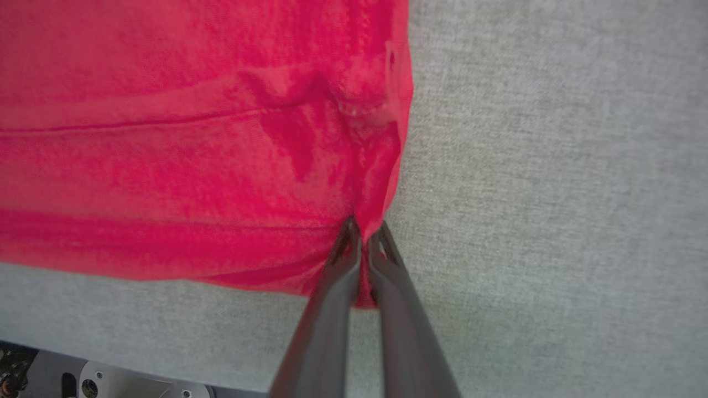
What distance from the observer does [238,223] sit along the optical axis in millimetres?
94

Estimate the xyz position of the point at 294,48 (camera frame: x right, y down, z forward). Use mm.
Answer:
(-18, -46, 82)

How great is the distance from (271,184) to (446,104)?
0.06 metres

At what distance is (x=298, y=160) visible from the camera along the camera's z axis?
0.09 m

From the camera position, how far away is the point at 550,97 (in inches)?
3.35

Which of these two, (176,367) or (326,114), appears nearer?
(326,114)

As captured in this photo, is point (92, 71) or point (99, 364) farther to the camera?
point (99, 364)

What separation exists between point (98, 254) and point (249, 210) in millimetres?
62

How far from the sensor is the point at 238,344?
10.7 centimetres

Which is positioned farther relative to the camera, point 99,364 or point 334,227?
point 99,364

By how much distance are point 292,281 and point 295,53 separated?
7.6 cm

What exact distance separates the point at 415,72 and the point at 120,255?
0.12 m

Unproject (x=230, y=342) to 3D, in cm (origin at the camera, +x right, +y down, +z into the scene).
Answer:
(-4.9, 5.8, 10.7)

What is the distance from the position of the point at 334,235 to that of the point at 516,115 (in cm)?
7.2

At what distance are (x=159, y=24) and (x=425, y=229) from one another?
10.9 centimetres

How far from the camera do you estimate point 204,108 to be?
8.6cm

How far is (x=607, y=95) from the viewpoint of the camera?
85mm

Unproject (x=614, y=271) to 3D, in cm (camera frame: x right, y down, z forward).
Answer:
(9.6, 2.7, 9.5)

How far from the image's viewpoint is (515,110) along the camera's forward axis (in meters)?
0.09

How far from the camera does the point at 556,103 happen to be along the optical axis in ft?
0.28

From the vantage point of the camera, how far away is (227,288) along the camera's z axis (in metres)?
0.10
